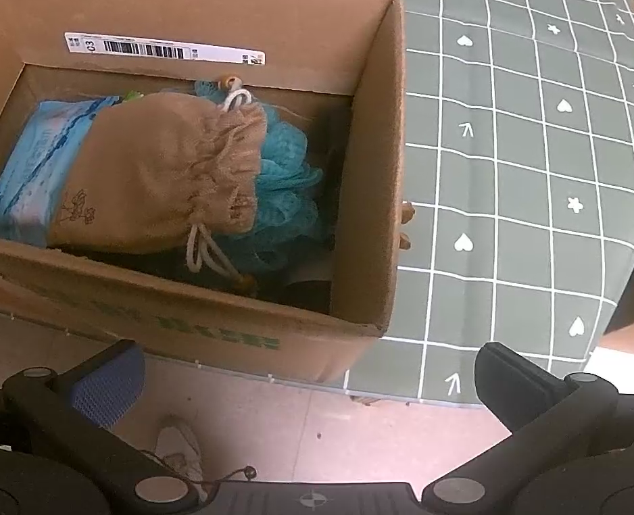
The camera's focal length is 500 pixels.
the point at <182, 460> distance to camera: 934mm.
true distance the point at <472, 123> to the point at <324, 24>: 194mm.
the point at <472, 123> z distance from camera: 393mm.
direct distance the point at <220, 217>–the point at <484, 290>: 210mm.
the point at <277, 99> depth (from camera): 296mm.
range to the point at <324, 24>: 243mm.
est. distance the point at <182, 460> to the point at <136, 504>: 987mm.
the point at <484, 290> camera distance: 348mm.
